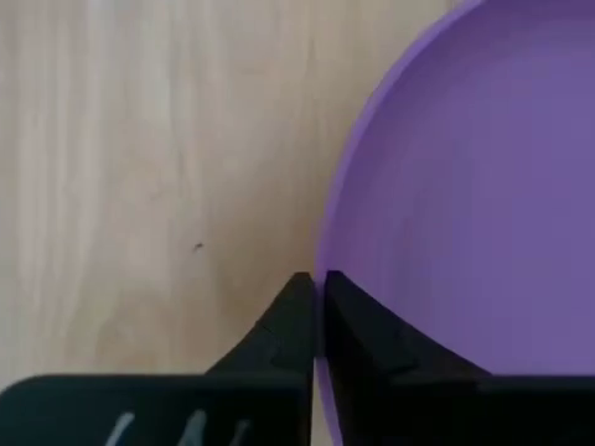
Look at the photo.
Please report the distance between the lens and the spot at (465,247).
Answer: ~12.8 cm
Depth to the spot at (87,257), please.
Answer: ~11.5 cm
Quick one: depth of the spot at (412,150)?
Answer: ~12.4 cm
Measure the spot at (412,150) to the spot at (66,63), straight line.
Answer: ~10.8 cm
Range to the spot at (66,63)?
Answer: ~11.7 cm
